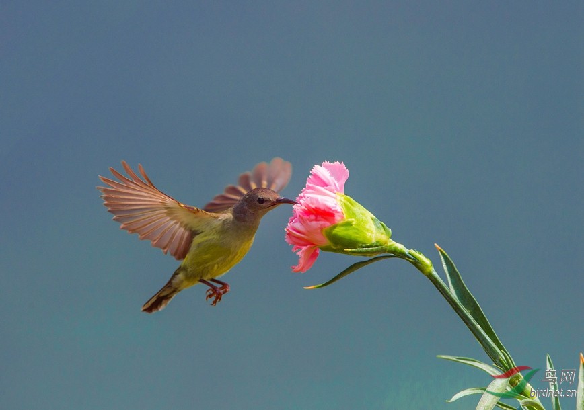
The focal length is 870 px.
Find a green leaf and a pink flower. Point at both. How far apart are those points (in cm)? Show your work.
Green leaf: at (471, 303), depth ≈ 37.9 cm
Pink flower: at (333, 220), depth ≈ 39.8 cm
Gap across the image ≈ 7.0 cm
Depth gap = 39.8 - 37.9 = 1.9 cm
Straight-line distance = √(gap across the image² + depth gap²) = √(7.0² + 1.9²) = 7.3 cm
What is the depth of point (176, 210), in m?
0.576
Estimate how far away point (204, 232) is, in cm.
58.5
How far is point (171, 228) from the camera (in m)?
0.588
